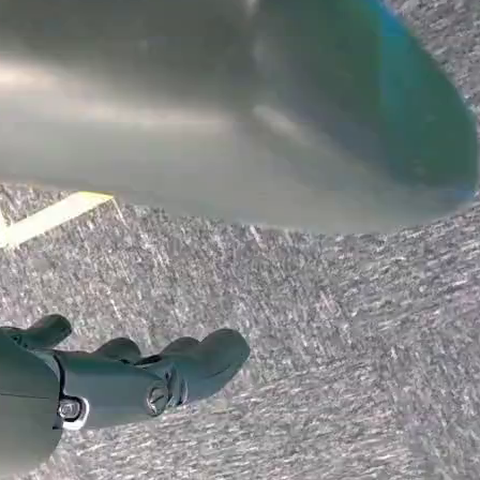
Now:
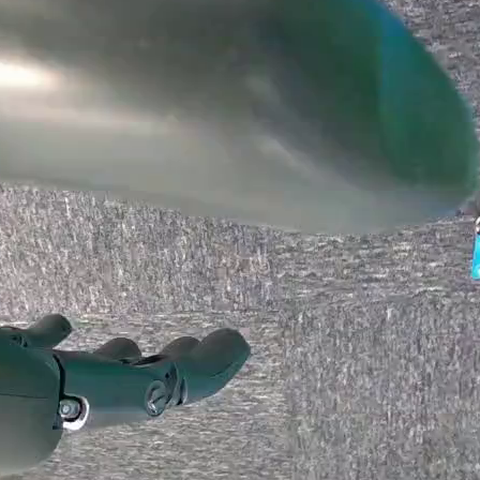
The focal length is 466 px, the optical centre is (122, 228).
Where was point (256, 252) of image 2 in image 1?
[320, 296]
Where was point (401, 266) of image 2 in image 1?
[478, 265]
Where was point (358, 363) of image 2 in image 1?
[478, 386]
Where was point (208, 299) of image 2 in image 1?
[287, 362]
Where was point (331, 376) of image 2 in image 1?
[454, 410]
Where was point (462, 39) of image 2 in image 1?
[440, 35]
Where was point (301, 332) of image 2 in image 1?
[400, 369]
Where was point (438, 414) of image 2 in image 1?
out of view
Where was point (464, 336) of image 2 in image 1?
out of view
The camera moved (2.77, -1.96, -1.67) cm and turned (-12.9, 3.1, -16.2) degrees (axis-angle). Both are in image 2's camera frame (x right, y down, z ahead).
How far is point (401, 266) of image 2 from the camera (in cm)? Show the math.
In image 1: (478, 265)
Lens distortion: too large to triangulate
Depth ≈ 70.0 cm
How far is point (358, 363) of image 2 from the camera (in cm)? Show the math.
In image 1: (478, 386)
Lens distortion: too large to triangulate
Depth ≈ 75.8 cm
